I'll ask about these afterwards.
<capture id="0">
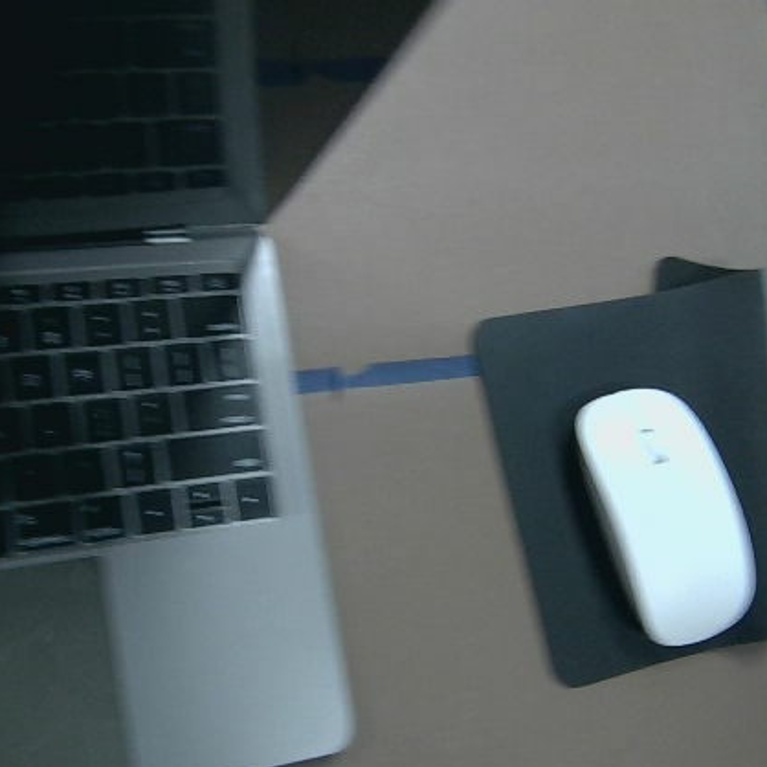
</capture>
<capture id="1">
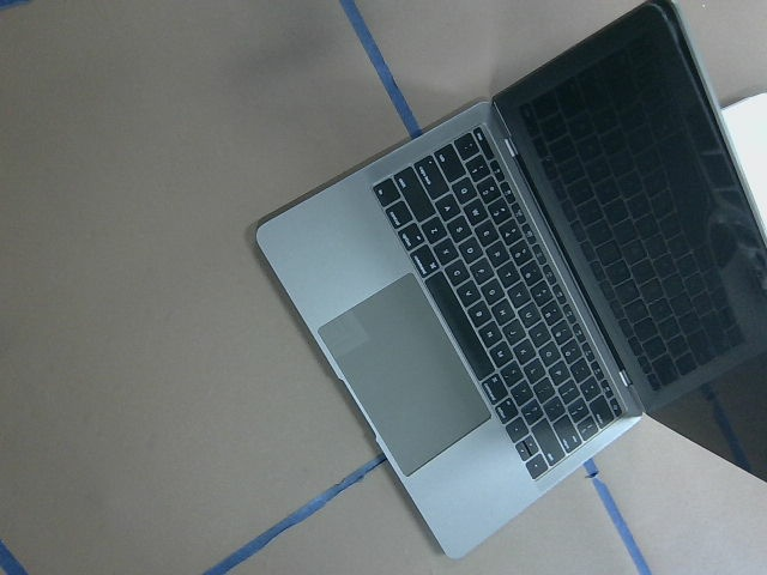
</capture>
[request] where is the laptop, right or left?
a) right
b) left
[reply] a) right
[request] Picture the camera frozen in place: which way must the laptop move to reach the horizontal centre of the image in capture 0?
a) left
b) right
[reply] b) right
